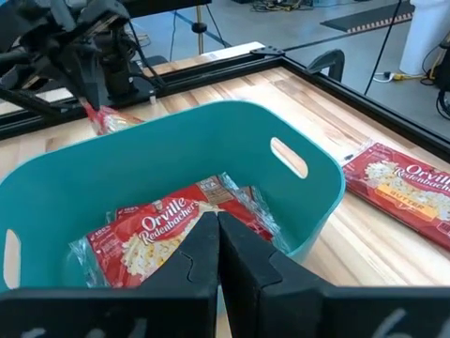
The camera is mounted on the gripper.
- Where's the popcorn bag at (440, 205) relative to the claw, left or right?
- Right, that's it.
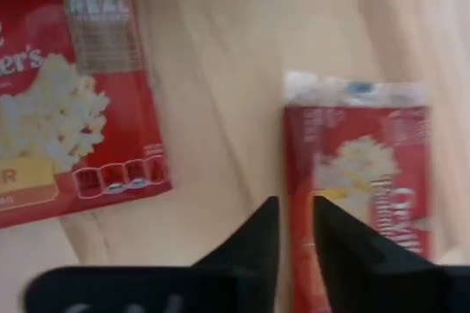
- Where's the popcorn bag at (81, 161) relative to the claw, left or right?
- Left, that's it.
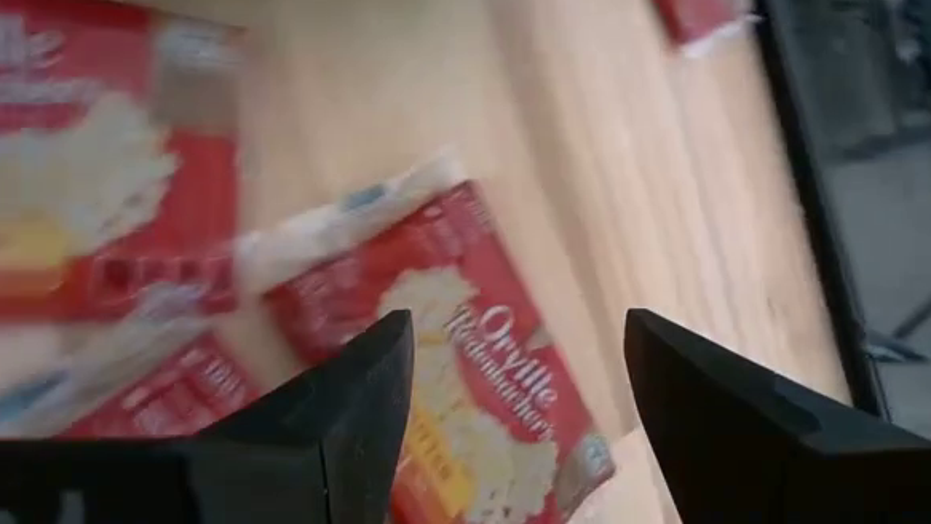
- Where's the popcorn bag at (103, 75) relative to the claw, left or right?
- Left, that's it.
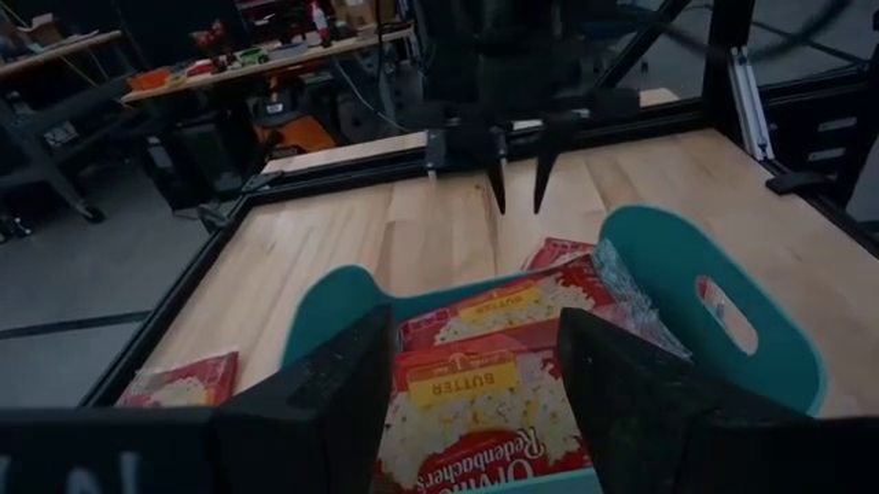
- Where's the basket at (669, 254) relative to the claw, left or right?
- Right, that's it.
